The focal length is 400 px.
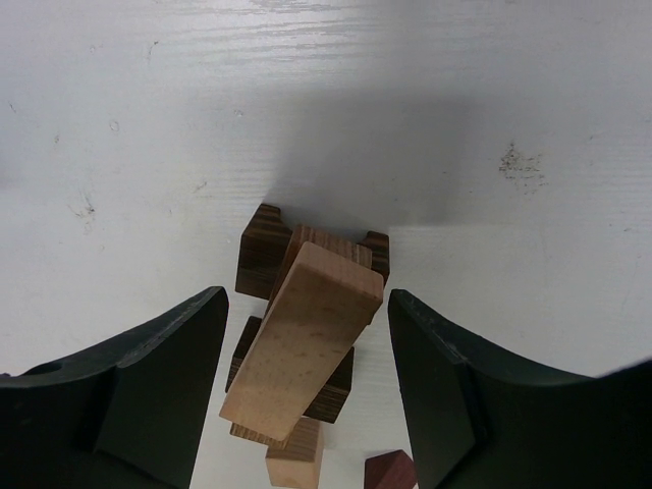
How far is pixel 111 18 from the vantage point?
147mm

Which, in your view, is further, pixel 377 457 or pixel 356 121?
pixel 377 457

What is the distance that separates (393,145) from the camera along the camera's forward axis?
15.8cm

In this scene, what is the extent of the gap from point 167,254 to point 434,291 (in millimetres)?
134

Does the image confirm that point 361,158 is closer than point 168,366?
No

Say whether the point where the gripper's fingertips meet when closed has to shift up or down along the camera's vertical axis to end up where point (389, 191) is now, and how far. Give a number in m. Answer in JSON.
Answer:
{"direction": "up", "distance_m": 0.042}

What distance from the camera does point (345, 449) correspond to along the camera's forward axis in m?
0.267

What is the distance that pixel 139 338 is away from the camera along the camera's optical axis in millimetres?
94

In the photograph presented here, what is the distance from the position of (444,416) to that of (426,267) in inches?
4.27

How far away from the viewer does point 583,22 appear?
0.130 metres

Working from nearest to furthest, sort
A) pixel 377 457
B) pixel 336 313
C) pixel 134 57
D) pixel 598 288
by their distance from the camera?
pixel 336 313 < pixel 134 57 < pixel 598 288 < pixel 377 457

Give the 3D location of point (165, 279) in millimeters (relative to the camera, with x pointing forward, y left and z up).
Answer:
(209, 83, -15)

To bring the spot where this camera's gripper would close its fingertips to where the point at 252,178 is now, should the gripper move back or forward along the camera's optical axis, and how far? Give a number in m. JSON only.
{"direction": "forward", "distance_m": 0.024}

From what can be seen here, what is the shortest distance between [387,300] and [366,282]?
0.240 feet

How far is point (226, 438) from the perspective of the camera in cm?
27.8

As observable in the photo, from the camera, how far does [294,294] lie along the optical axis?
12.7 cm

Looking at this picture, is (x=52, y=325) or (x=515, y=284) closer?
(x=515, y=284)

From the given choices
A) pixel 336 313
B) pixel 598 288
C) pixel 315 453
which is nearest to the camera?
pixel 336 313

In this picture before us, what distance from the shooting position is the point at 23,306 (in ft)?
0.768

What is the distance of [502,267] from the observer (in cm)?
18.1

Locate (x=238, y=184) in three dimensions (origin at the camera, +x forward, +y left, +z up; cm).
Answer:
(17.6, 3.7, 2.9)

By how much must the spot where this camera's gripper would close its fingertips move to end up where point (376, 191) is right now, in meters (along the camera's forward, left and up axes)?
(0.020, -0.029, 0.042)

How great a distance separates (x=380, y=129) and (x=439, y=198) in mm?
38

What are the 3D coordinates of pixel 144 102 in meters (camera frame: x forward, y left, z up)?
(0.162, 0.073, 0.061)

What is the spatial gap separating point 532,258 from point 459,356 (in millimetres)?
115

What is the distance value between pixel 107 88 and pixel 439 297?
0.173 metres

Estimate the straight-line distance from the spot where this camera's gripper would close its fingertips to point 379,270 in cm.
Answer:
3.0
